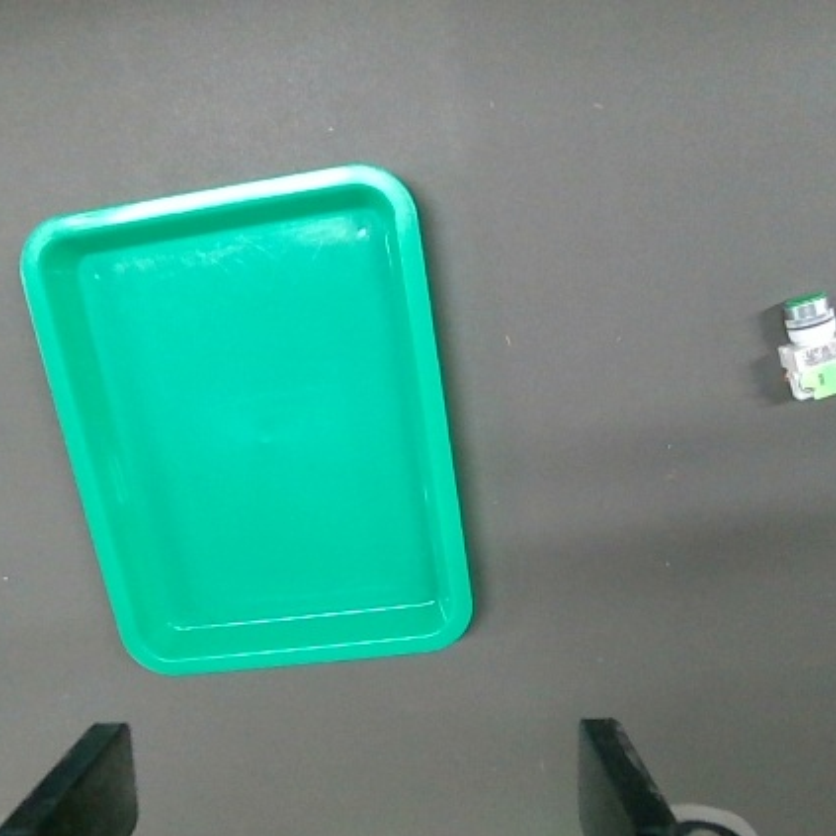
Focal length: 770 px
Would turning the camera right swing it away from or toward the green tray located at x=253, y=414?
a) toward b) away from
b) away from
To slide the green button located at x=817, y=354 away from the centre of the photo, which side of it should I push, right or left?
a) left b) right
a) left
